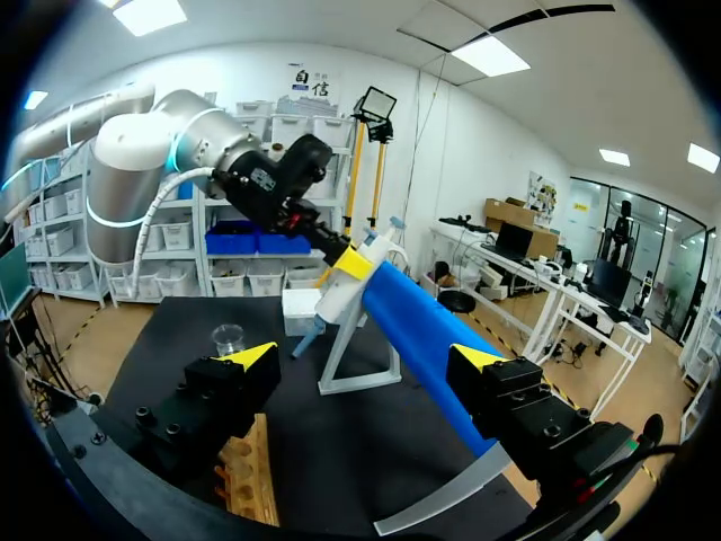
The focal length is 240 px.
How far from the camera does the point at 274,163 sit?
0.22 m

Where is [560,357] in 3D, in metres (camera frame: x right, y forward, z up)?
(1.808, 1.519, -0.872)

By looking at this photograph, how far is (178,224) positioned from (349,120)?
5.228ft

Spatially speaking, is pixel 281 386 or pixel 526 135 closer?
pixel 281 386

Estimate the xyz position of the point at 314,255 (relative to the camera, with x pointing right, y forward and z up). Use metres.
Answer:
(-0.411, 1.900, 0.070)

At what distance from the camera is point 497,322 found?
6.974 feet

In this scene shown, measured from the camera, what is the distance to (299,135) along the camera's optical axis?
5.122 ft

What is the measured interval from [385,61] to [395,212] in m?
1.79

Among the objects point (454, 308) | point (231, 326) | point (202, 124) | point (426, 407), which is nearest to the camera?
point (202, 124)

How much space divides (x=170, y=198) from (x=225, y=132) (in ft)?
5.89

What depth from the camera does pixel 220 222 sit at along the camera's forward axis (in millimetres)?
1933

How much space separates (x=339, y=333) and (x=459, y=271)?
262.0 centimetres

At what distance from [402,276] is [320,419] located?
28.3 centimetres

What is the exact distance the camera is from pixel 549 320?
216.1 cm

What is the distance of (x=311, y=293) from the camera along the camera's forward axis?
0.63 m

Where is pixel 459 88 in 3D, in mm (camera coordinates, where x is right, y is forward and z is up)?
(1206, 2278, 2262)

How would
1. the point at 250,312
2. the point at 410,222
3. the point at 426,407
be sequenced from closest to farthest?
1. the point at 426,407
2. the point at 250,312
3. the point at 410,222

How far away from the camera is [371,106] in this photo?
1.41 metres

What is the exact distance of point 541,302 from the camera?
266.7cm

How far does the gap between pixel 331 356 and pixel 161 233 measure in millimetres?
2032

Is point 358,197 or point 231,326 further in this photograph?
point 358,197

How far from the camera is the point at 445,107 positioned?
232.6cm

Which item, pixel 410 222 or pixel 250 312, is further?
pixel 410 222
